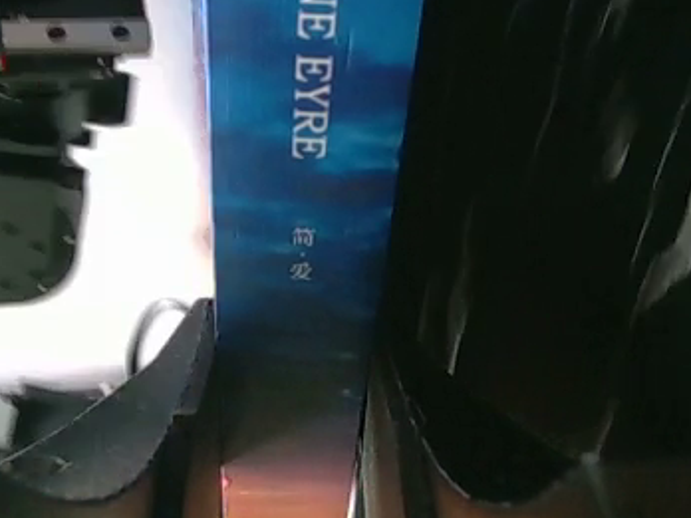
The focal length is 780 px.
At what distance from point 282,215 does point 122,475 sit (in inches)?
1.64

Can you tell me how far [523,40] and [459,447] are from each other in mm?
83

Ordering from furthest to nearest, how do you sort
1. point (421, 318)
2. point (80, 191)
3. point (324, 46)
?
point (80, 191) > point (421, 318) > point (324, 46)

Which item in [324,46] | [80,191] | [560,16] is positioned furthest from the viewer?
[80,191]

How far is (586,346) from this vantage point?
0.12m

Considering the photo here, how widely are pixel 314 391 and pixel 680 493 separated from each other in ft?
0.30

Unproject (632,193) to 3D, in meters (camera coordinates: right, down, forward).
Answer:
(0.039, -0.009, 0.108)

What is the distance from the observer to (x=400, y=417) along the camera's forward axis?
0.294 ft

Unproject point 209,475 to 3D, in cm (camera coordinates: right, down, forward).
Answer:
(-1.8, 2.8, 10.0)

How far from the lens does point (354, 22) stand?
0.274ft

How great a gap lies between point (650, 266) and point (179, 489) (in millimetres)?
66

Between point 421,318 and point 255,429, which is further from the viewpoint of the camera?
point 421,318

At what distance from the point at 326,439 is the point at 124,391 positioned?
0.139 ft

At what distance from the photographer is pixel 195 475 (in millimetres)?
87

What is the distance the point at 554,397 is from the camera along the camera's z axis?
0.428ft

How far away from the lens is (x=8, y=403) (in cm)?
41.6

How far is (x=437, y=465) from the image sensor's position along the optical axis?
0.239 ft

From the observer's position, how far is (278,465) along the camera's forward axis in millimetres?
134

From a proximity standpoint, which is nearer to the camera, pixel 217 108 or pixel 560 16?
pixel 217 108

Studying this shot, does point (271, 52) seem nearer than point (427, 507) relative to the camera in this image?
No

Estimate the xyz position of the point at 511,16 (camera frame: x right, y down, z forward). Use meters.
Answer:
(0.030, -0.044, 0.140)

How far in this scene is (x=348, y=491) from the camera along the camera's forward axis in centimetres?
14.0

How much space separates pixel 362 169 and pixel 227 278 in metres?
0.03
